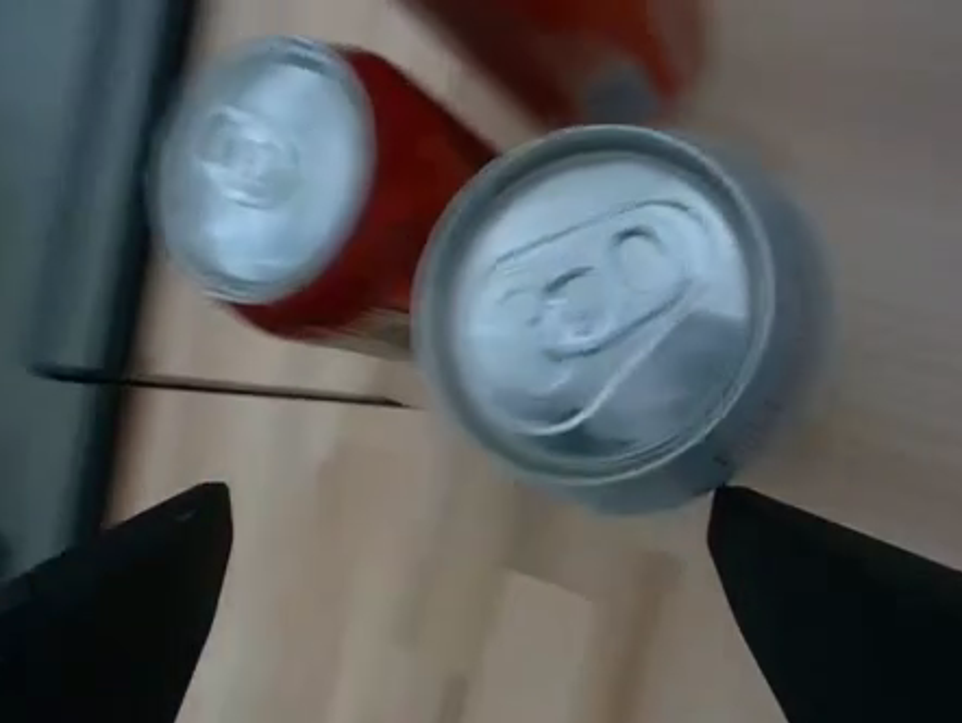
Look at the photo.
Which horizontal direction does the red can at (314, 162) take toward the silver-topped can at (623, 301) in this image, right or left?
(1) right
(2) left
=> 1
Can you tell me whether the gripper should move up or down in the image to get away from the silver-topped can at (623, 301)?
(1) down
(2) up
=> 1
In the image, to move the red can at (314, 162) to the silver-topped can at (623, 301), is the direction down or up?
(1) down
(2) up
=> 1
